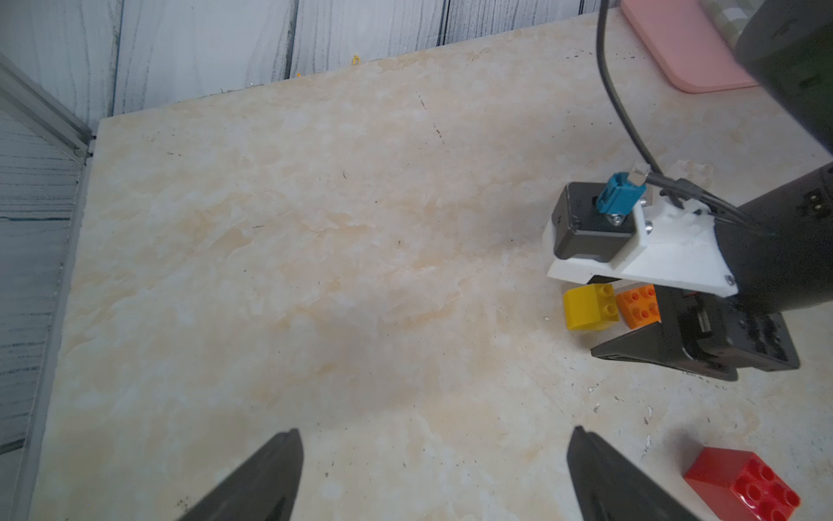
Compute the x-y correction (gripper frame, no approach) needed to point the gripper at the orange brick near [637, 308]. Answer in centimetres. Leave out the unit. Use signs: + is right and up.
+18.5, -5.3
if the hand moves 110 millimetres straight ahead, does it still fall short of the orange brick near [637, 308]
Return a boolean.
true
